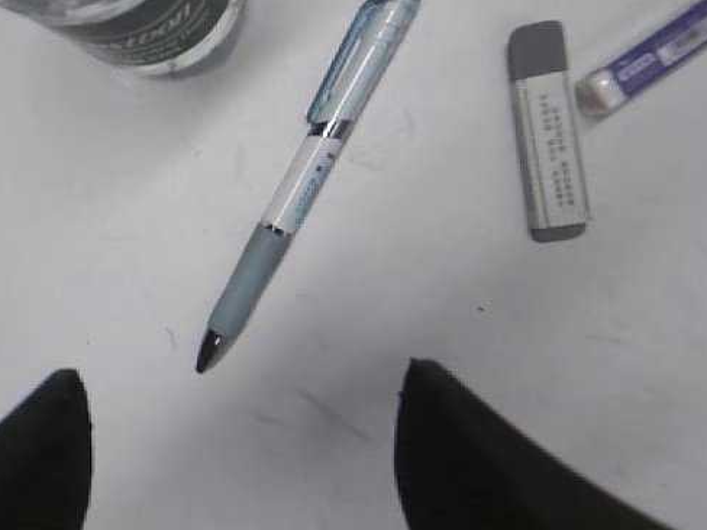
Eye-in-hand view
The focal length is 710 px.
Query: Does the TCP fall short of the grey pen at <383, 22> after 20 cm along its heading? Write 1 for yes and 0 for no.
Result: 0
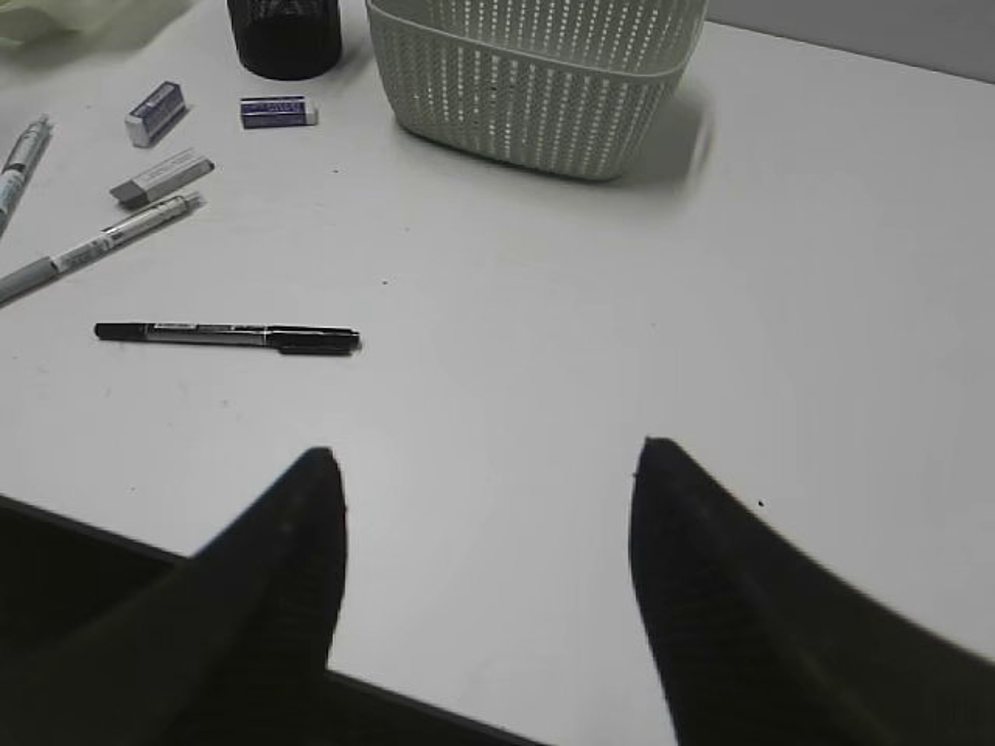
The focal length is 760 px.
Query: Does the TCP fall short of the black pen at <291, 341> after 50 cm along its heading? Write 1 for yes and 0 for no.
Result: 0
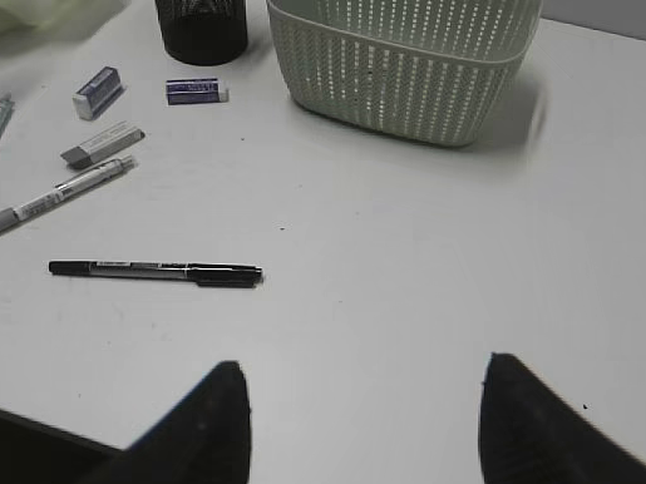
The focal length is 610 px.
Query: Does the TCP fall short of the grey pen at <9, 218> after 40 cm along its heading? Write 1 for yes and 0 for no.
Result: 0
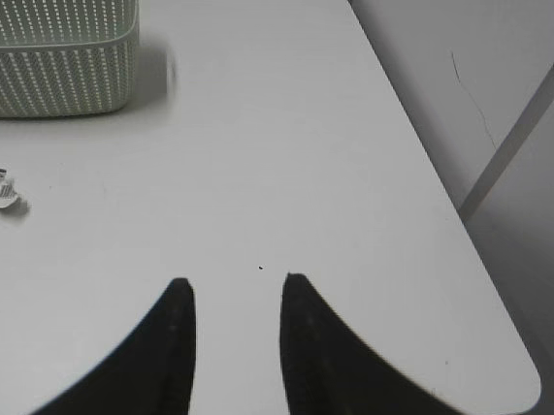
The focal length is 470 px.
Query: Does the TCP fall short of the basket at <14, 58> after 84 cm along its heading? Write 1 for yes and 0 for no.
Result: 0
